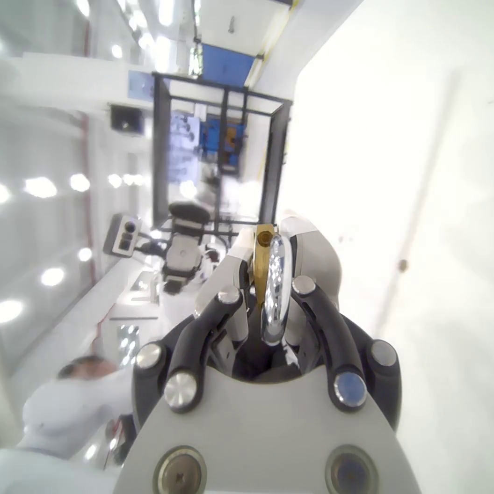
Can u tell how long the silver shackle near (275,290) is About 1.8 inches.
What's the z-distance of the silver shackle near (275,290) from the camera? About 3.5 inches.
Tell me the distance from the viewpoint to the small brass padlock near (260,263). About 4.0 inches.
